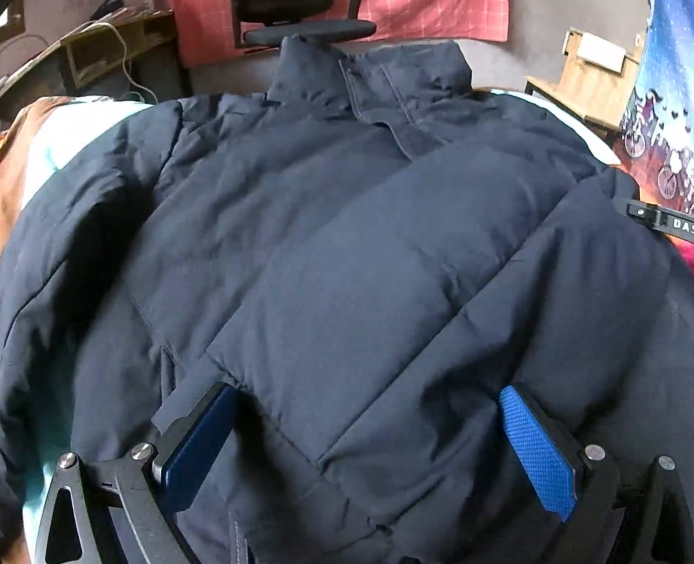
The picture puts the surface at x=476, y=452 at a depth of 8.4 cm.
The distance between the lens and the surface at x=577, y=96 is 76.8 cm.
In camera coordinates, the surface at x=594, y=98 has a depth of 74.9 cm.
